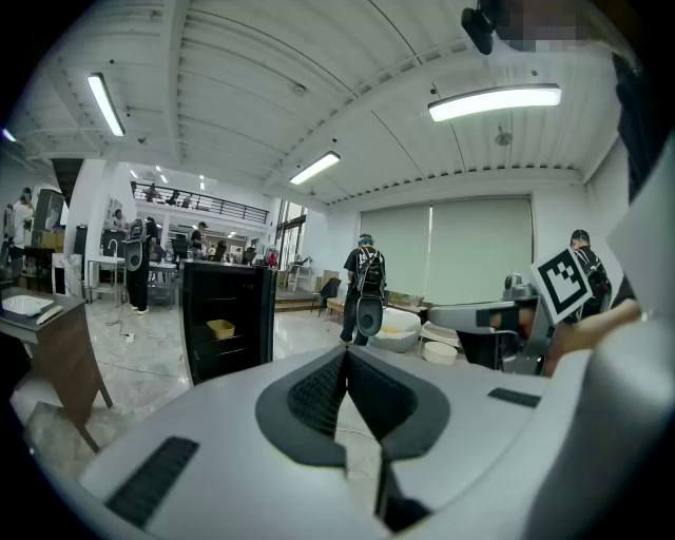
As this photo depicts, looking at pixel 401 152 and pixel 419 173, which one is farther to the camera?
pixel 419 173

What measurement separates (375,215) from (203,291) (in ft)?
11.834

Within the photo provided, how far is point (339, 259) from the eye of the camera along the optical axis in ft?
13.591

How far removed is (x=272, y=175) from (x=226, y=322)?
318.9 cm

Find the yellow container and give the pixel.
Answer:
[220,328]

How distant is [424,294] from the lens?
9.040ft

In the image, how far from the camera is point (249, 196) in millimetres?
5287

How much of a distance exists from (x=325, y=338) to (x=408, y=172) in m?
3.163

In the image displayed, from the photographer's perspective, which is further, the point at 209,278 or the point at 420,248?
the point at 420,248

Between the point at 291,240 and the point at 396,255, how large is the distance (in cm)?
454.8

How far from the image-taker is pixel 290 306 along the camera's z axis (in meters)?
3.603

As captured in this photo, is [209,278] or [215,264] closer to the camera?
[215,264]

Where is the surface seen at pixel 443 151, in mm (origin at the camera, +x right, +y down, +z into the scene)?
(1465, -1672, 1728)

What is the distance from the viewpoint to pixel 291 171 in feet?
9.387

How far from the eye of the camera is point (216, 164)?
2430mm

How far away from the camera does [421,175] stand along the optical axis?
2463mm

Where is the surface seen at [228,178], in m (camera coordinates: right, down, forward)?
(-2.631, -2.108, 2.988)

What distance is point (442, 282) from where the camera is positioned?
2547 mm
